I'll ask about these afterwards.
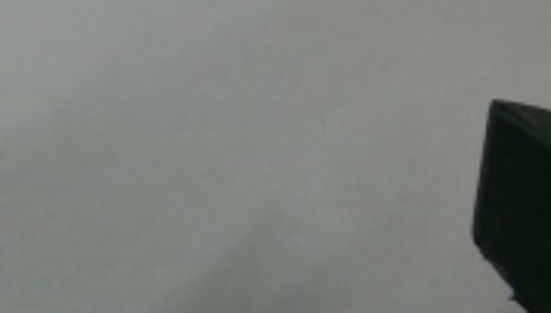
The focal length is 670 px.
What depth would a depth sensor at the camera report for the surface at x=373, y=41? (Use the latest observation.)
17.3 centimetres.

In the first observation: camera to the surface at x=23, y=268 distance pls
14.7 centimetres.

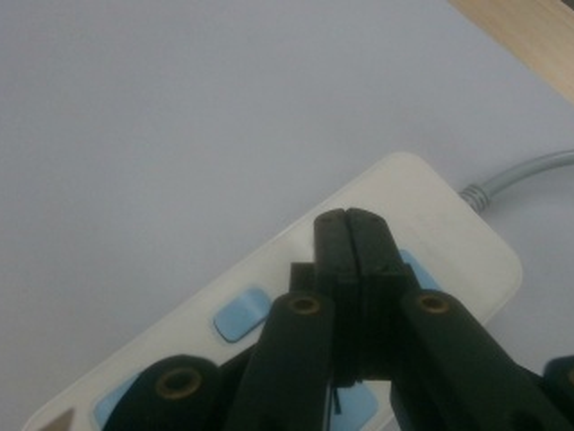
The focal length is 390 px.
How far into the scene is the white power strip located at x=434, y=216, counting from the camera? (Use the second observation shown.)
14.9 centimetres.

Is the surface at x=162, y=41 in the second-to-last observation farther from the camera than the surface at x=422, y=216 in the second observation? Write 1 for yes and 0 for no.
1

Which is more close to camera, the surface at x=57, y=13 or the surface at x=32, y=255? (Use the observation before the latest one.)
The surface at x=32, y=255.

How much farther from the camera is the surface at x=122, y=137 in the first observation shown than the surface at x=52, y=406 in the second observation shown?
4.1 centimetres.

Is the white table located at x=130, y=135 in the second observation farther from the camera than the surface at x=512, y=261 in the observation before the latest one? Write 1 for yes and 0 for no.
1

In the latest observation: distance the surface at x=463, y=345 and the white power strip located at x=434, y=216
9.7 centimetres.

